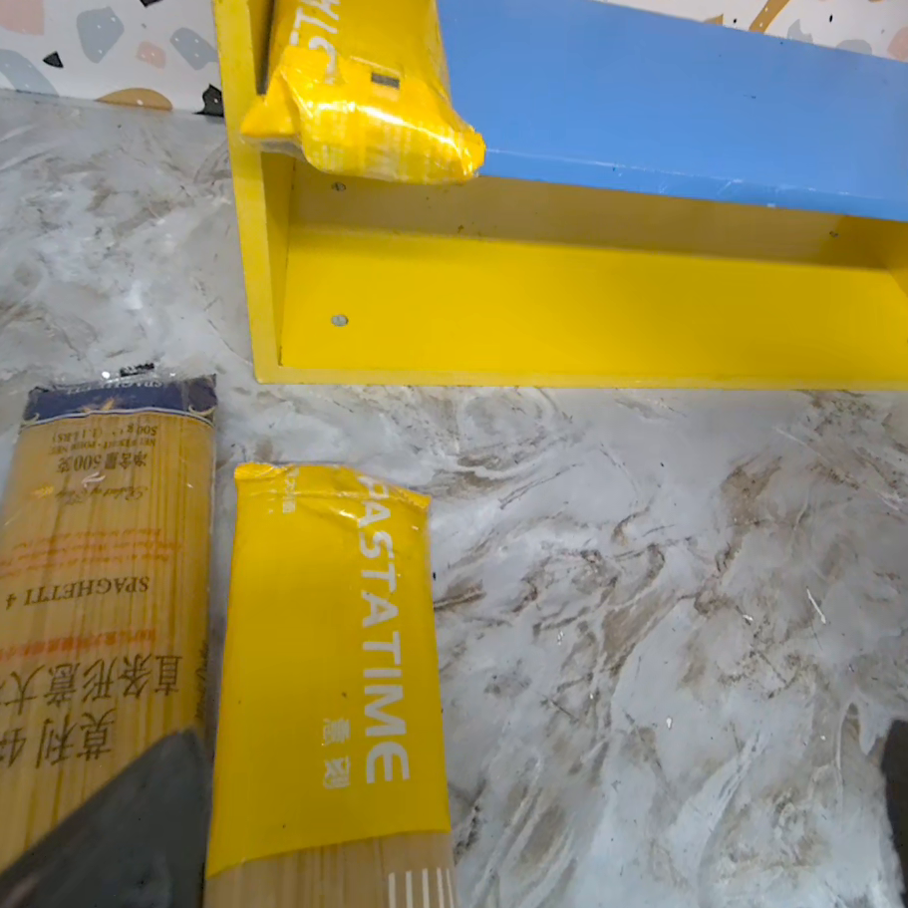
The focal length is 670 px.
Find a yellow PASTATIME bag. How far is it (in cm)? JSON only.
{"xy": [328, 865], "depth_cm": 21.4}
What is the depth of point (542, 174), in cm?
30.6
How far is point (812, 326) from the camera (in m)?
0.502
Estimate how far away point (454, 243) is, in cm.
46.0
